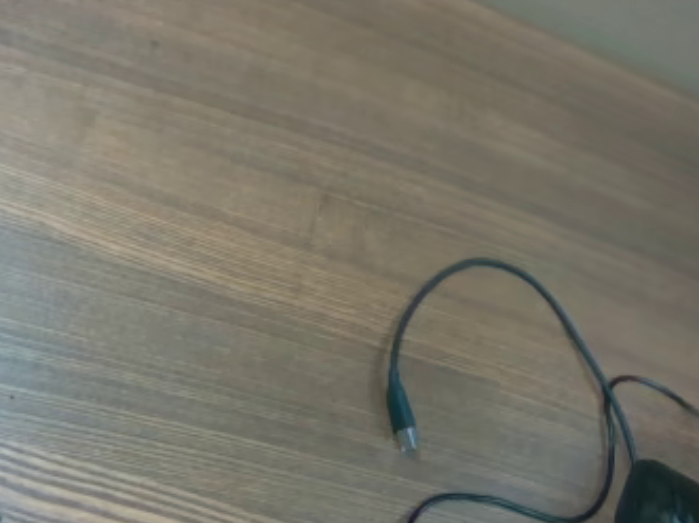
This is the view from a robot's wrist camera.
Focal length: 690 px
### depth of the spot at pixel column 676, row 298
Approximately 571 mm

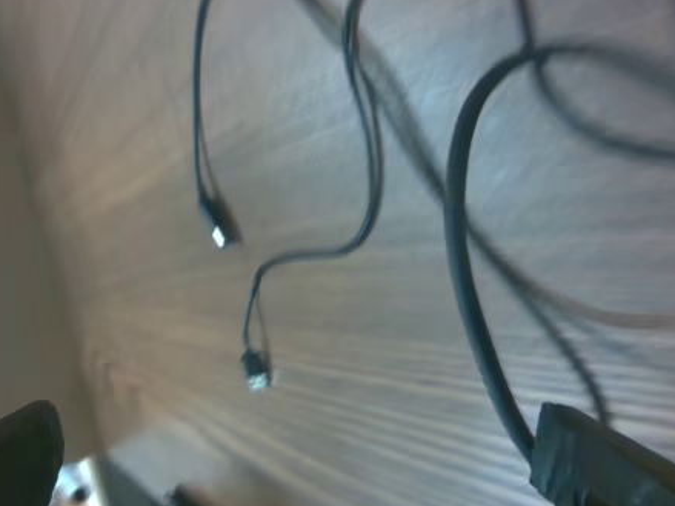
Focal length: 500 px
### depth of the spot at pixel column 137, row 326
Approximately 572 mm

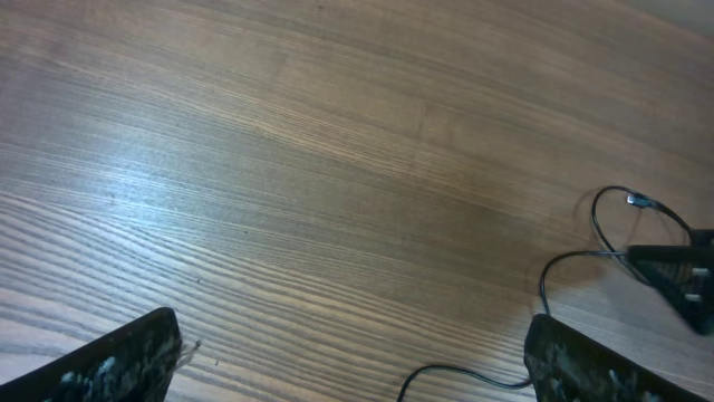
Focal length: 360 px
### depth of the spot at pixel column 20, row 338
Approximately 274 mm

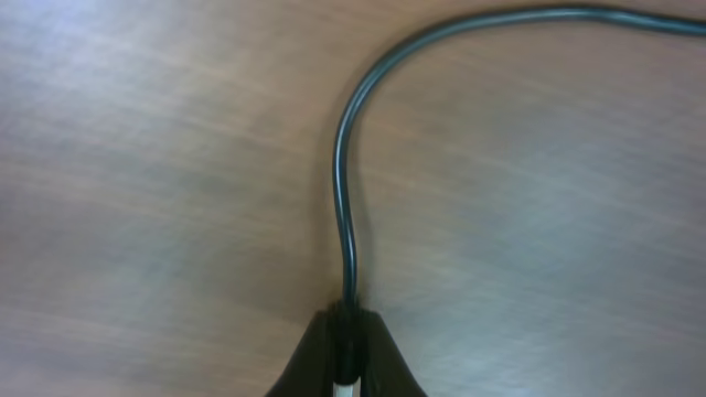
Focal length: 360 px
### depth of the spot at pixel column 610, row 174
Approximately 93 mm

